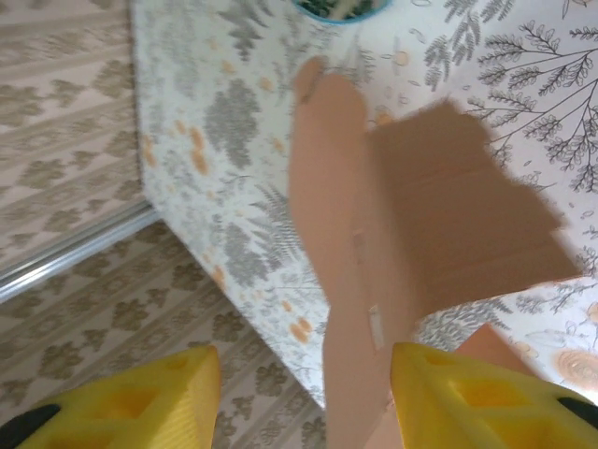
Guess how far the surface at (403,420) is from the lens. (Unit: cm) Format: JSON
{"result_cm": 8.3}
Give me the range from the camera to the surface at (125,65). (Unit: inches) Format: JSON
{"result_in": 20.6}
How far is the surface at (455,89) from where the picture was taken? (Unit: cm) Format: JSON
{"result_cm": 23.3}
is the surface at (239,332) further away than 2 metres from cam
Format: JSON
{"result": false}
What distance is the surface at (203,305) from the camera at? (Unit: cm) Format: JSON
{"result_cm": 78.5}
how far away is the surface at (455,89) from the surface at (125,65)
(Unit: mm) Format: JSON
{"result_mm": 480}
